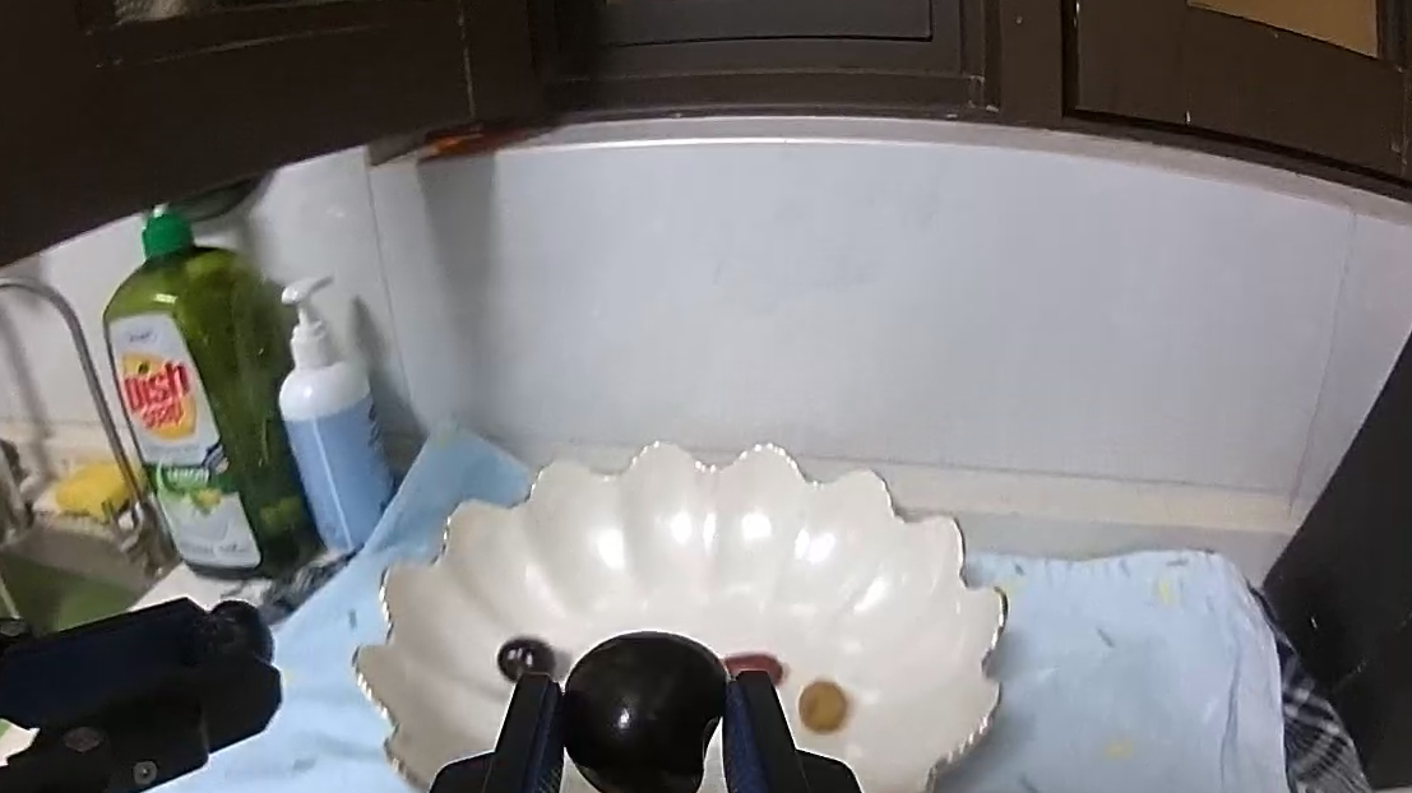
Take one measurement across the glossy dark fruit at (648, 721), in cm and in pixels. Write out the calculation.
Actual size ≈ 2.5 cm
Edges: (563, 694), (710, 741)
Size in pixels = √((710 - 563)² + (741 - 694)²) = 154 px
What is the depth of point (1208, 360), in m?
0.36
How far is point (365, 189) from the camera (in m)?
0.45
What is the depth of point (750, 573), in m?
0.43
